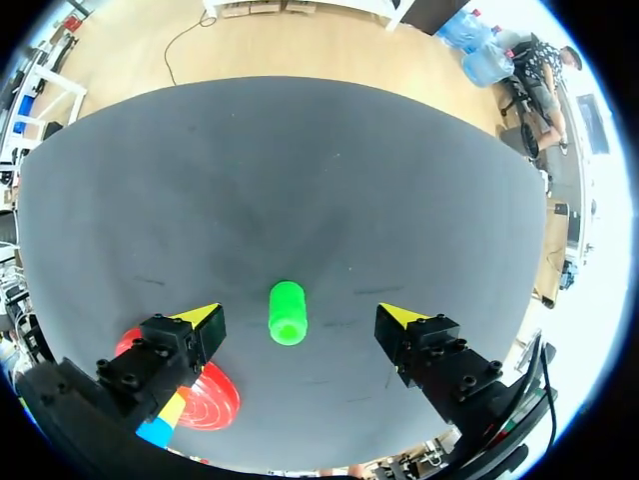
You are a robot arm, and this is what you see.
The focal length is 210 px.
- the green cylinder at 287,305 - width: 2.3 centimetres
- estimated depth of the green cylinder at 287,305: 13.3 centimetres
